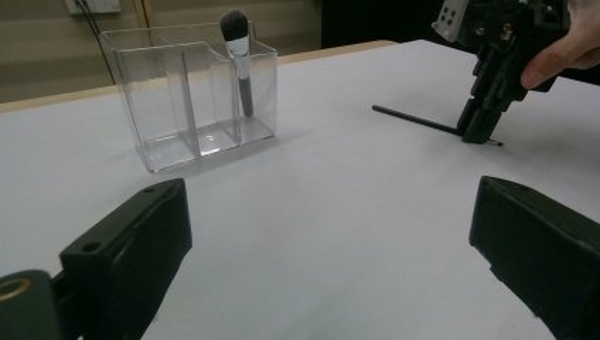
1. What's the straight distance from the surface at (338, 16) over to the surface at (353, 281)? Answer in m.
1.452 m
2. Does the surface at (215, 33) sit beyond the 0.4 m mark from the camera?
no
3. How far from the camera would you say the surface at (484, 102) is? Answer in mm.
299 mm
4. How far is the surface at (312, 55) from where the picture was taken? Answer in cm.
62.5 cm
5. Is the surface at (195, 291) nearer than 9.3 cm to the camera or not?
no
